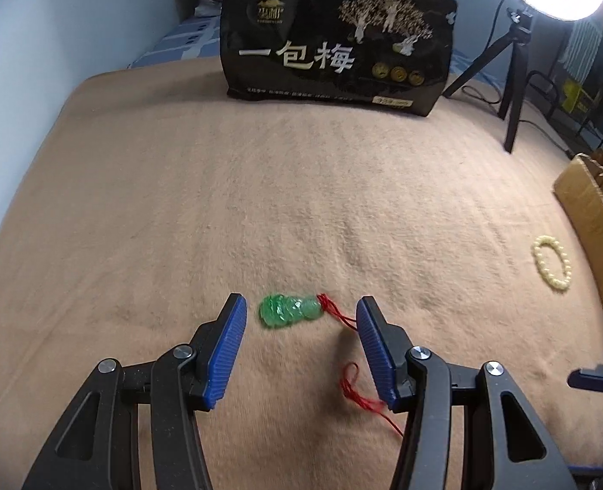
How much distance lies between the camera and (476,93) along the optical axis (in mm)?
344

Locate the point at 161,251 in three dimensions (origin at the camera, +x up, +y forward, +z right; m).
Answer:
(-0.004, 0.137, -0.081)

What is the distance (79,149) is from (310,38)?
0.818 ft

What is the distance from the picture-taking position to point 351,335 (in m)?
0.124

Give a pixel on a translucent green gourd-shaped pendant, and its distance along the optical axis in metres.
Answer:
[290, 310], 0.129 metres

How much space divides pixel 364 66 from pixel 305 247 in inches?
7.69

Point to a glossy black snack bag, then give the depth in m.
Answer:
(336, 41), 0.195 m

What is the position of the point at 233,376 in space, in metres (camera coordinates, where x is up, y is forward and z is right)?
(-0.060, 0.108, -0.031)

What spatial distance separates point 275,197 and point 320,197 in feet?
0.096

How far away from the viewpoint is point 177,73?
0.871 ft

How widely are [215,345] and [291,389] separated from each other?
4.8 cm

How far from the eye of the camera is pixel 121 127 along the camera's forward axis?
19.9 cm

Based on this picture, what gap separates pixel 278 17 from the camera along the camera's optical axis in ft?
0.567

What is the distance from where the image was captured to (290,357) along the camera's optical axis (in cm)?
11.6

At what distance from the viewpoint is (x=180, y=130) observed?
19.9cm

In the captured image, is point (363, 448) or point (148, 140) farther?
point (148, 140)

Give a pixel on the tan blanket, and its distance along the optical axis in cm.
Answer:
[298, 186], 17.3 cm

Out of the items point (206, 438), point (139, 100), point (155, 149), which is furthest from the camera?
point (139, 100)

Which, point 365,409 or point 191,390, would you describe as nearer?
point 191,390

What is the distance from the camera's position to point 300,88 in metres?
0.228
